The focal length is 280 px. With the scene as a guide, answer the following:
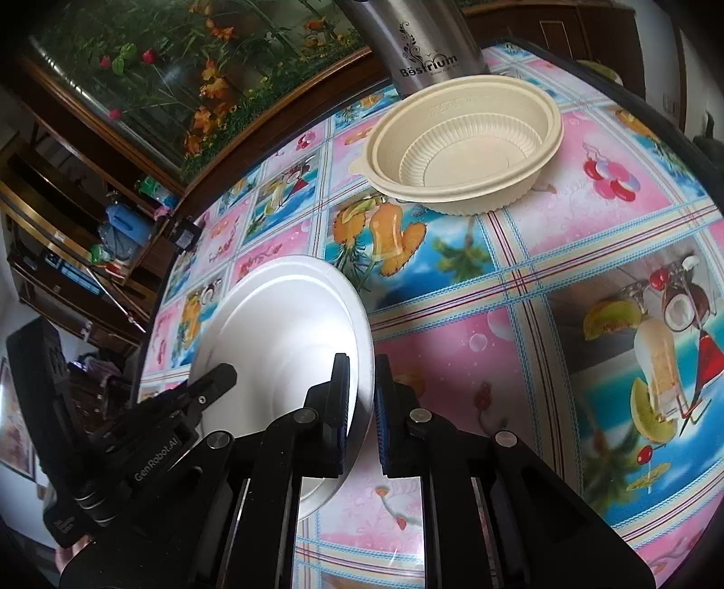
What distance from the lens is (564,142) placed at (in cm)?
14.1

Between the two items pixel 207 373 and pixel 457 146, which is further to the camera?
pixel 457 146

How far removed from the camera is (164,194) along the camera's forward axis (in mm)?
1097

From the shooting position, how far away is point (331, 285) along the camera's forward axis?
5.19 inches

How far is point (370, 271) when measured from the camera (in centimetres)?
18.7

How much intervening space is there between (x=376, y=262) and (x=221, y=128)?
1186 millimetres

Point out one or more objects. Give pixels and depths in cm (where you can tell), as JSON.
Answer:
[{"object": "cream bowl", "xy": [466, 150], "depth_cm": 18.8}, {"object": "steel flask", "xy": [421, 45]}]

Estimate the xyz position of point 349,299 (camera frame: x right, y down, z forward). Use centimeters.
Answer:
(-0.4, 0.1, 12.1)

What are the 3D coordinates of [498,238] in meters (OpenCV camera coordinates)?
(0.081, -0.034, 0.146)

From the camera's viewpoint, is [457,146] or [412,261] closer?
[412,261]

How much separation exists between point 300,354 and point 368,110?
0.333m

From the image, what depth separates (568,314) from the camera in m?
0.105

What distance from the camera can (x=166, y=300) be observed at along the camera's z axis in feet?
1.460

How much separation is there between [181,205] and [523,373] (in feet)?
4.983

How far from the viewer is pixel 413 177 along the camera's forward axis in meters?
0.197

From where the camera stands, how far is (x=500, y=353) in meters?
0.118

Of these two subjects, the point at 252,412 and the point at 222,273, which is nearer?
the point at 252,412
